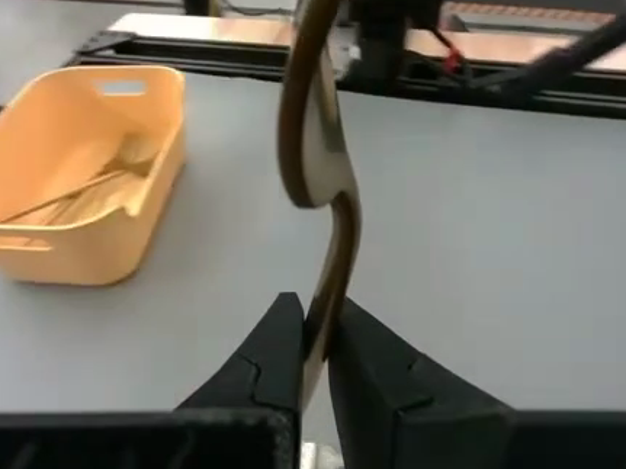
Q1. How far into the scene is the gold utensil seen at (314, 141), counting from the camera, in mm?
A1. 78

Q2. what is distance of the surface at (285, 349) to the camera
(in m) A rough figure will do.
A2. 0.08

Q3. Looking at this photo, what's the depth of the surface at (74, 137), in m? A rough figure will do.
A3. 0.44

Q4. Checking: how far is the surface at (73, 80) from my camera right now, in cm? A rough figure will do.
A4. 42

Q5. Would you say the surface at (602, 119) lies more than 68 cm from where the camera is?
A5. no

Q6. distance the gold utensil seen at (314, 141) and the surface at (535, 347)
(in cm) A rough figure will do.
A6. 28

